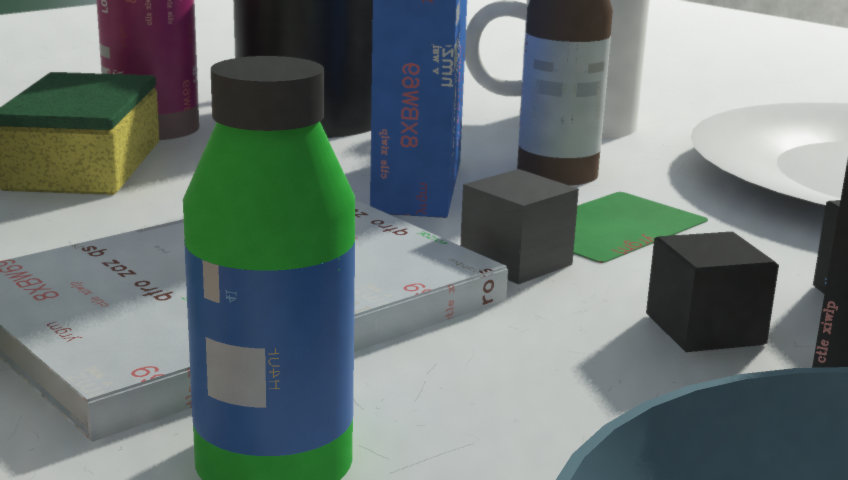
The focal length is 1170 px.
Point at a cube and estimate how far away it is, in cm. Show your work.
Pixel: (711, 290)
Edges: (649, 285), (773, 298)
Size in the image = sqrt((773 - 649)^2 + (298 - 285)^2) = 125 px
Actual size: about 4.6 cm
Distance from the camera = focal length * actual size / size in the image = 1170 * 4.6 / 125 = 43.1 cm
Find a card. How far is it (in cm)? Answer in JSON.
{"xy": [625, 225], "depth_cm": 55.2}
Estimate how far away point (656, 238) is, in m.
0.45
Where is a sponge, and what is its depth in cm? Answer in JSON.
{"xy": [77, 133], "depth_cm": 55.9}
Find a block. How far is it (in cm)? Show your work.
Pixel: (520, 223)
Edges: (461, 222), (574, 231)
Size in the image = sqrt((574 - 461)^2 + (231 - 222)^2) = 113 px
Actual size: about 4.9 cm
Distance from the camera = focal length * actual size / size in the image = 1170 * 4.9 / 113 = 50.7 cm
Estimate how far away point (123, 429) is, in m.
0.36
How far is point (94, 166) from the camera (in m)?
0.56
